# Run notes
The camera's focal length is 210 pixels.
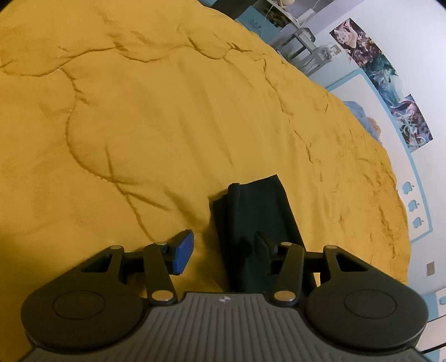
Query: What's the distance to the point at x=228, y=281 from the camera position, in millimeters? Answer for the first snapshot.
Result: 143 mm
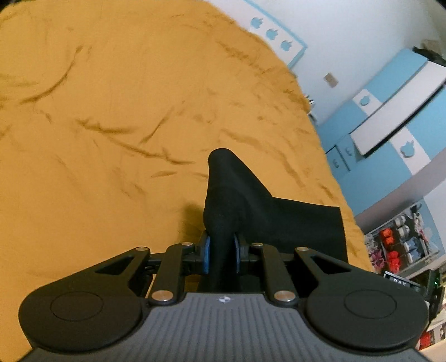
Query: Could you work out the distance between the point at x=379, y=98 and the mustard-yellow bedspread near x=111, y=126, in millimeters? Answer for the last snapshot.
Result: 1982 mm
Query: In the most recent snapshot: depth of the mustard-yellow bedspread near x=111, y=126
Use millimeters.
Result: 223 mm
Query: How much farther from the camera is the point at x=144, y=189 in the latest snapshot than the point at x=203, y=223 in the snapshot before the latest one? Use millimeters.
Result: 59 mm
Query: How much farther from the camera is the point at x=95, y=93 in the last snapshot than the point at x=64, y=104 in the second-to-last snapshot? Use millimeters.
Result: 146 mm
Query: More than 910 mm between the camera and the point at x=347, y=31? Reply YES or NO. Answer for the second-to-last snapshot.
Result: YES
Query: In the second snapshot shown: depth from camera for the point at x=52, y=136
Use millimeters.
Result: 157 mm
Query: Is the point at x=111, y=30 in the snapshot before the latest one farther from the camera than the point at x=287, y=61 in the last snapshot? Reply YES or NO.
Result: NO
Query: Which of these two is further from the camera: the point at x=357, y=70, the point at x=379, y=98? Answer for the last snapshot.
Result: the point at x=357, y=70
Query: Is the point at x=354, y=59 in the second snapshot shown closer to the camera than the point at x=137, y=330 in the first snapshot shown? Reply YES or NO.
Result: NO
